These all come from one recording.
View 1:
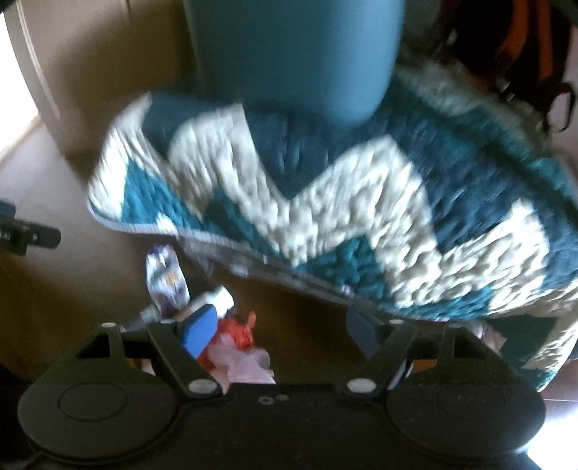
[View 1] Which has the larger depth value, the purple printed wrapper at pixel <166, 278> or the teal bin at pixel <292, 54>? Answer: purple printed wrapper
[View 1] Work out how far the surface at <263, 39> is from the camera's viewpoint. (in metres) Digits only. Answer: 0.167
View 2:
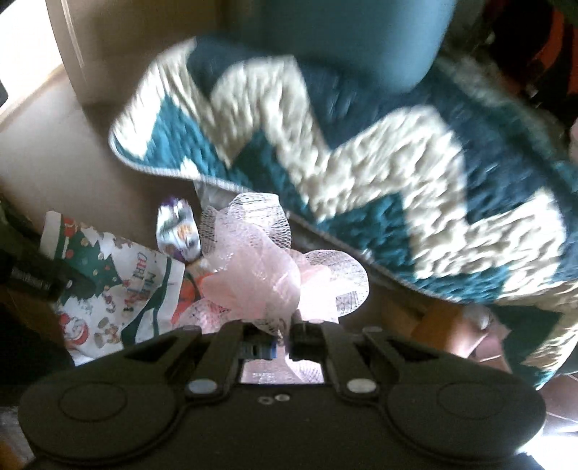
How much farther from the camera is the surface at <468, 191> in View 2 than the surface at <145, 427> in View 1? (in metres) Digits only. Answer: 0.149
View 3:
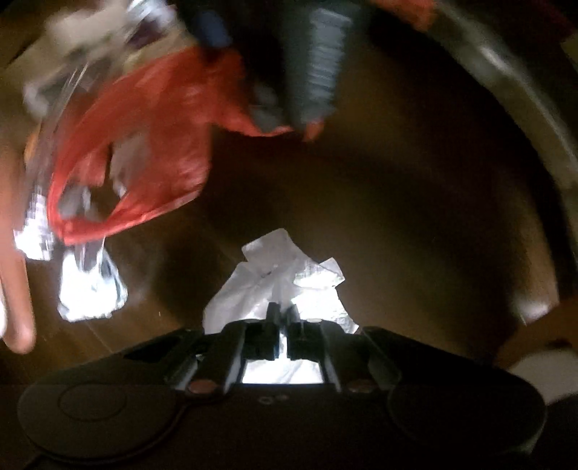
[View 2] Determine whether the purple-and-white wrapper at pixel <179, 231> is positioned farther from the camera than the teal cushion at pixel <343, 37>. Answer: Yes
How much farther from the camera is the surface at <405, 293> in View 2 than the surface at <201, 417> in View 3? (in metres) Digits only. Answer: 0.380
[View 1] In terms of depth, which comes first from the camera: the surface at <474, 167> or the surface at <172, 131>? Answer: surface at <474, 167>
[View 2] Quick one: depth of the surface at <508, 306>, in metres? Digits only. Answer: 0.261
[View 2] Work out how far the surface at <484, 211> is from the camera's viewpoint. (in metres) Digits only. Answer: 0.191
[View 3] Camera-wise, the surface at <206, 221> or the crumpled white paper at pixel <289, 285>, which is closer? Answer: crumpled white paper at pixel <289, 285>
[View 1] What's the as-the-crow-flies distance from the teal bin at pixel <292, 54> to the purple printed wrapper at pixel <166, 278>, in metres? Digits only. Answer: 0.492
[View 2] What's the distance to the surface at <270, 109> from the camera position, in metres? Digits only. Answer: 0.224
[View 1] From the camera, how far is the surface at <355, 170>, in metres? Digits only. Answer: 0.200
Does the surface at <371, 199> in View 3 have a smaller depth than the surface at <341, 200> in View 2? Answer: Yes
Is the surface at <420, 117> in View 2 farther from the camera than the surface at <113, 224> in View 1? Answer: No
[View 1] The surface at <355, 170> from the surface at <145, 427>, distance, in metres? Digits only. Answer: 0.205
